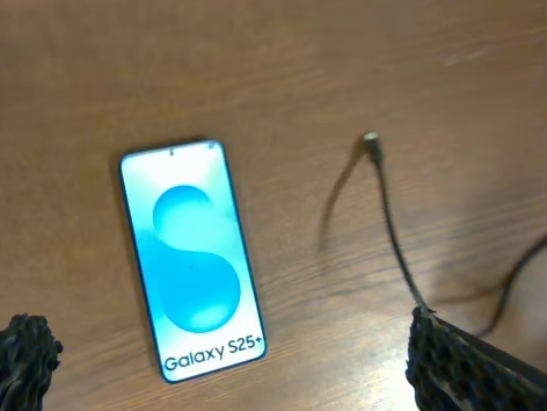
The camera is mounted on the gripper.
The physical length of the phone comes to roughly sixteen centimetres.
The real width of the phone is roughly seven centimetres.
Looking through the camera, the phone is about twenty-six centimetres away.
